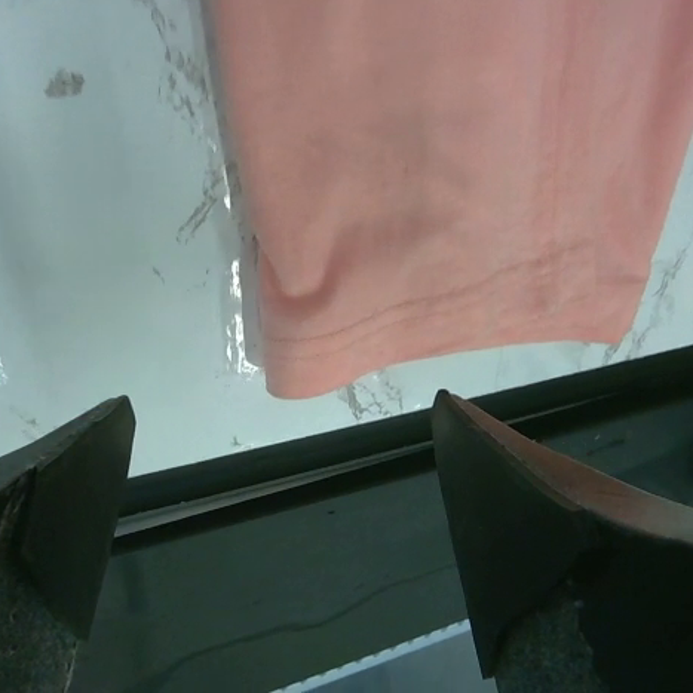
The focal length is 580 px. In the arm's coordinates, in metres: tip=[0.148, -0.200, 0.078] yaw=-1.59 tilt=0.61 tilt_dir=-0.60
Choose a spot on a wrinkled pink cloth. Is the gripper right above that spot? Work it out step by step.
Wrinkled pink cloth: pixel (460, 150)
Where the gripper would land: (212, 324)
Gap right in the image ≈ 0.093 m
Gap up in the image ≈ 0.057 m
Image right, in the arm's axes = (cos(yaw), sin(yaw)) = (cos(-1.59), sin(-1.59)) = (-0.019, -1.000)
Image up, in the arm's axes = (-sin(yaw), cos(yaw)) = (1.000, -0.019)
Move = gap right * image right + gap up * image up = 0.093 * (-0.019, -1.000) + 0.057 * (1.000, -0.019) = (0.055, -0.094) m
New position = tip + move = (0.148, -0.200) + (0.055, -0.094) = (0.203, -0.294) m
Distance to move = sqrt(0.055^2 + (-0.094)^2) = 0.109 m
Lined up (within 0.02 m)? 0.109 >= 0.02, so no
